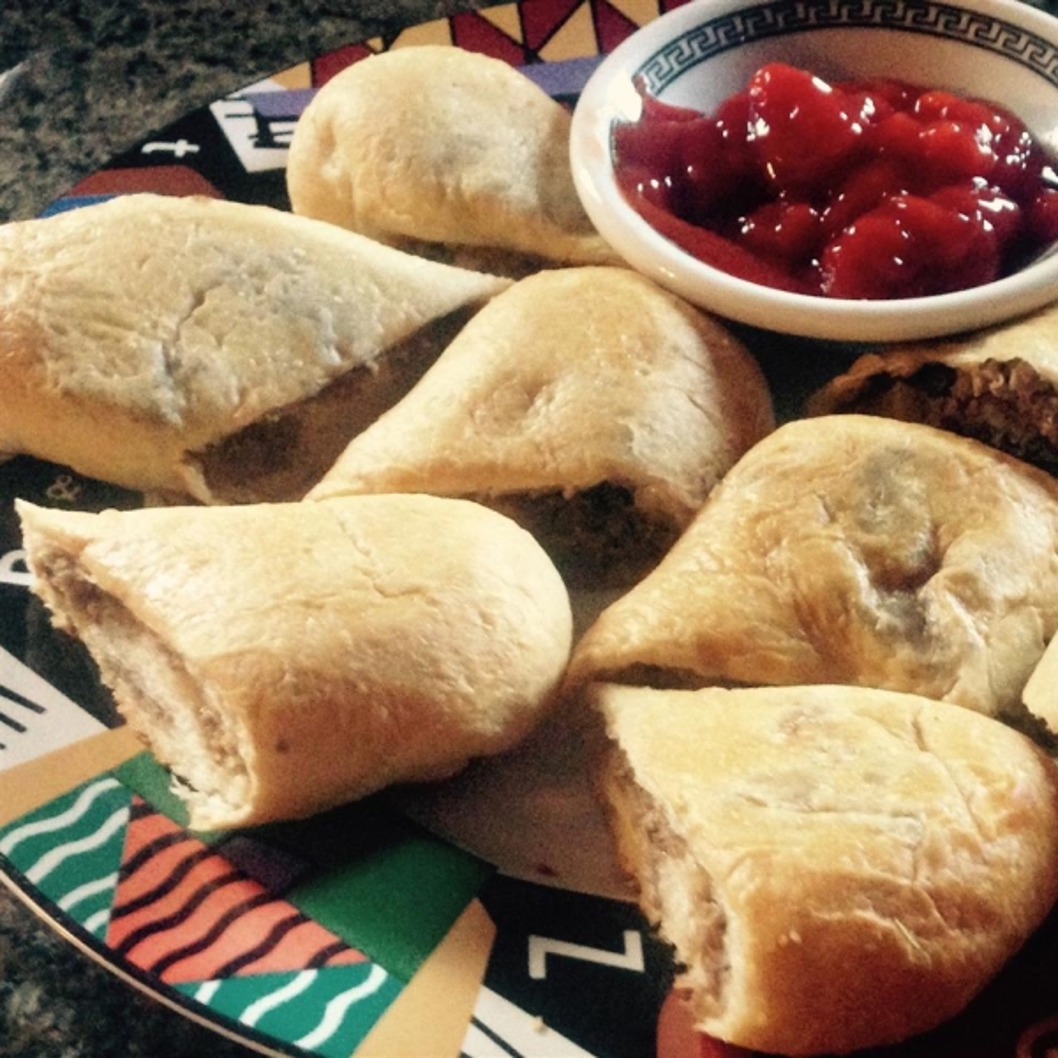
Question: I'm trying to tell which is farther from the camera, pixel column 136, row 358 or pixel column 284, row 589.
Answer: pixel column 136, row 358

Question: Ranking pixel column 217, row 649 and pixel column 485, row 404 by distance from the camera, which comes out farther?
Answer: pixel column 485, row 404

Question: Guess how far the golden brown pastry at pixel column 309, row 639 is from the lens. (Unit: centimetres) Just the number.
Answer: 28.2

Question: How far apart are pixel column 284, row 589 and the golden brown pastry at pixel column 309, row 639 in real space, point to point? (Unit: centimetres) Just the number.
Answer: 0.9

